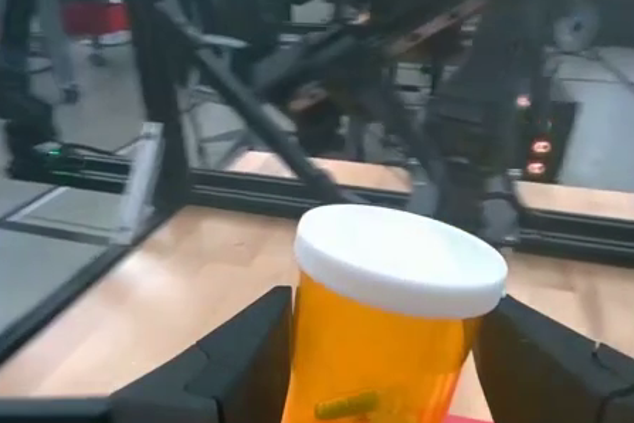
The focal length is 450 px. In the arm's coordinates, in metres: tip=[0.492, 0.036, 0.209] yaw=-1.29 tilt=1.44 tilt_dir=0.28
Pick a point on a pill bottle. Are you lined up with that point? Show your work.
Pill bottle: pixel (392, 359)
Where the gripper would land if lowered vertically: (380, 318)
Gap right in the picture ~ 0.000 m
Gap up in the picture ~ -0.021 m
Picture right, in the arm's axes = (cos(yaw), sin(yaw)) = (cos(-1.29), sin(-1.29)) = (0.277, -0.961)
Picture up, in the arm's axes = (-sin(yaw), cos(yaw)) = (0.961, 0.277)
Move = gap right * picture right + gap up * picture up = 0.000 * (0.277, -0.961) + (-0.021) * (0.961, 0.277) = (-0.020, -0.006) m
Goal = tip + move = (0.492, 0.036) + (-0.020, -0.006) = (0.472, 0.030) m
Distance to move = sqrt((-0.020)**2 + (-0.006)**2) = 0.021 m
Lined up (within 0.02 m)? 0.021 >= 0.02, so no
